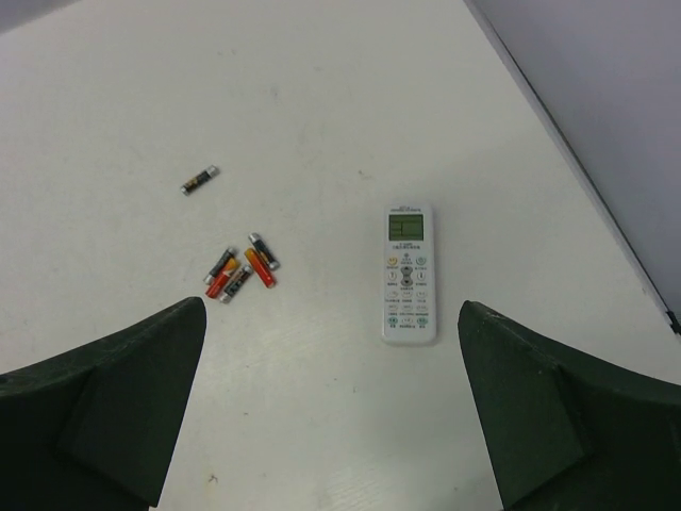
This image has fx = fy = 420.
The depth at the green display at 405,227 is thirty-nine centimetres.
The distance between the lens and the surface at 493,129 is forty-two centimetres.
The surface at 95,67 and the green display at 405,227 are forty-two centimetres apart.
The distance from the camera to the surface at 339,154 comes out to forty-three centimetres.
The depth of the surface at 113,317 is forty-one centimetres.
